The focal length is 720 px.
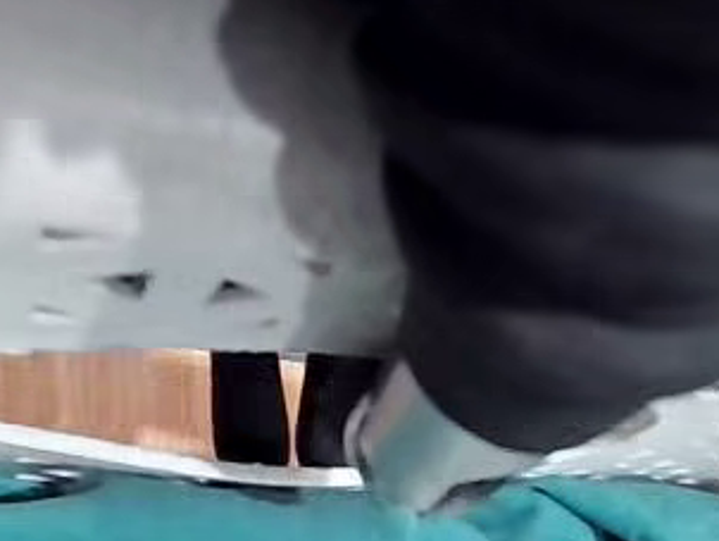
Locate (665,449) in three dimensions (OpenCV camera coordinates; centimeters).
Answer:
(7.4, 4.3, 17.4)

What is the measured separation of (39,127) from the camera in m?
0.06

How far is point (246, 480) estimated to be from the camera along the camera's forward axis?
0.13 metres

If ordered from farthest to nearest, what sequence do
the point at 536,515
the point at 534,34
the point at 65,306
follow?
the point at 536,515
the point at 65,306
the point at 534,34

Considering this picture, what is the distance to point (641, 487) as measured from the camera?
0.717ft

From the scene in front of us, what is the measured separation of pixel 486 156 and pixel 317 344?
0.04 m

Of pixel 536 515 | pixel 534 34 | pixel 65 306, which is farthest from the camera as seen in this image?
pixel 536 515

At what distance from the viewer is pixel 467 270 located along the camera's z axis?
5.7cm

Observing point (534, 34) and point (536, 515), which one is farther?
point (536, 515)

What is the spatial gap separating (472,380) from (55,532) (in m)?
0.10

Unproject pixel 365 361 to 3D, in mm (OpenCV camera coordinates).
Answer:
(1, 12, 92)

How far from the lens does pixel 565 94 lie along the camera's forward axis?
0.05m

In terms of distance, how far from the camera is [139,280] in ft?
0.22

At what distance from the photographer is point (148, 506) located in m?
0.13

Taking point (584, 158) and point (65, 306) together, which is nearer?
point (584, 158)

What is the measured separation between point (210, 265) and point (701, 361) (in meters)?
0.04

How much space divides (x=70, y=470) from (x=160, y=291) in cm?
8.2

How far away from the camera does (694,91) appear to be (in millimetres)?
44

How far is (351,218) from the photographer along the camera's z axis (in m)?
0.06

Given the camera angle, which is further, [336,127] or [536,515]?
[536,515]

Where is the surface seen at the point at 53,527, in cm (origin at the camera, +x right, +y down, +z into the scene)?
(-5.8, 4.8, 12.7)

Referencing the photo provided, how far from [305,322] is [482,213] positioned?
0.098 ft
